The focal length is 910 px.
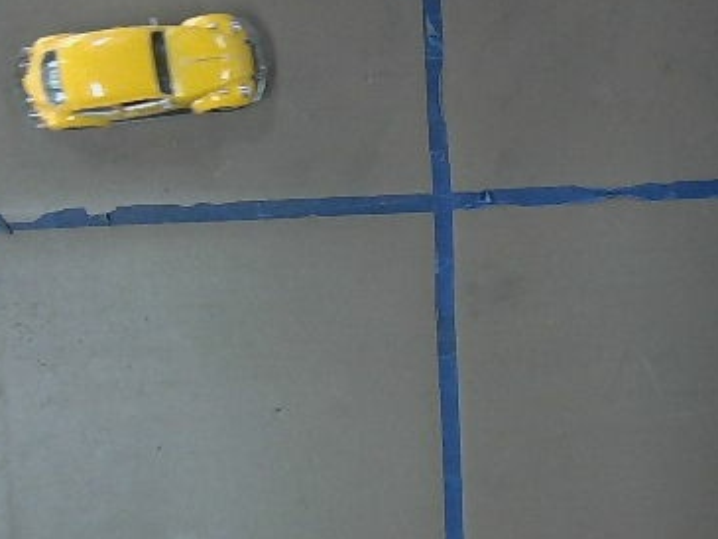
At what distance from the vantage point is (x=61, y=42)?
474 millimetres

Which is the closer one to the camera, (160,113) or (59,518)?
(160,113)

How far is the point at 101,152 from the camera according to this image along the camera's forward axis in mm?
497

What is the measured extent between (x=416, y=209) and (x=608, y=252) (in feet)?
0.352

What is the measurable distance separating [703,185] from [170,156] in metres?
0.288

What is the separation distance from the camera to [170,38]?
0.468 metres

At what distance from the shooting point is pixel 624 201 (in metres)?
0.483

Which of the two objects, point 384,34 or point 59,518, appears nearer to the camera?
point 384,34

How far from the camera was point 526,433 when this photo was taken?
498mm

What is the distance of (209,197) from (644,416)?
0.266 m

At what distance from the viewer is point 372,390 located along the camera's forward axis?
1.640 ft

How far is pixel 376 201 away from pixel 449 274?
0.056 m

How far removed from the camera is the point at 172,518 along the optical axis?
51.3cm

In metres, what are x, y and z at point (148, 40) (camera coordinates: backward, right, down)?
(-0.467, -0.106, -0.116)

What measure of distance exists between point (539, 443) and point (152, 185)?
0.253 m

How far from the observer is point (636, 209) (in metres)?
0.483

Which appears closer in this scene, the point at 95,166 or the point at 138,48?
the point at 138,48

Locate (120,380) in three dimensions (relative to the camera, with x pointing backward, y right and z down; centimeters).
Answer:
(-50.7, -12.9, 6.0)

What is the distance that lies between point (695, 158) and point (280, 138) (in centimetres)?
22.4

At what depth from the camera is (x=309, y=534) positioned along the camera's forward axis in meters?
0.509

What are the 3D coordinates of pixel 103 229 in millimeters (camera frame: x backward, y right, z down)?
(-500, -137, -22)
